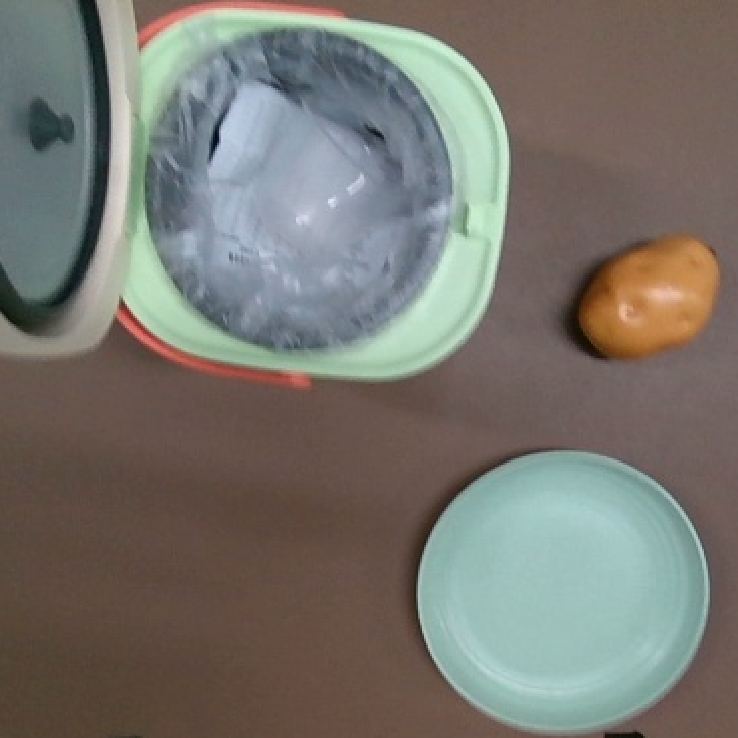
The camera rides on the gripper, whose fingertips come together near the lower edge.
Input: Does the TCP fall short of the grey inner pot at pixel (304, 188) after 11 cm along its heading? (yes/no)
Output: Yes.
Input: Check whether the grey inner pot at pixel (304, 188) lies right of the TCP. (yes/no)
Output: No.
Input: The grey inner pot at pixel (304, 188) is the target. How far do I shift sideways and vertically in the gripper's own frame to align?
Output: Left by 4.7 cm, then up by 14.7 cm.
